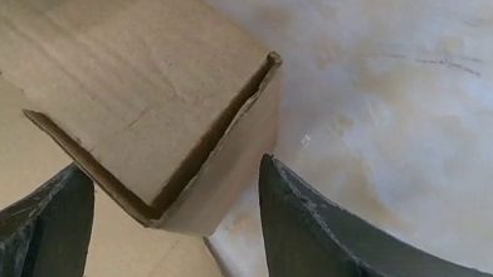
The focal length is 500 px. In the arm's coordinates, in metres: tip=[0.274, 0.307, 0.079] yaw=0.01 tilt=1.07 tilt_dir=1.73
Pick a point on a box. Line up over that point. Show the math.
Box: at (155, 92)
Where the gripper would land: (177, 170)
Gap right in the image ≈ 0.002 m
Gap up in the image ≈ 0.018 m
Image right, in the arm's axes = (cos(yaw), sin(yaw)) = (cos(0.01), sin(0.01)) = (1.000, 0.010)
Image up, in the arm's axes = (-sin(yaw), cos(yaw)) = (-0.010, 1.000)
Move = gap right · image right + gap up · image up = 0.002 · (1.000, 0.010) + 0.018 · (-0.010, 1.000) = (0.002, 0.018) m
Target = tip + move = (0.274, 0.307) + (0.002, 0.018) = (0.276, 0.325) m
Length of the move = √(0.002² + 0.018²) = 0.018 m
Lined up before moving (within 0.02 m)? 0.018 < 0.02, so yes
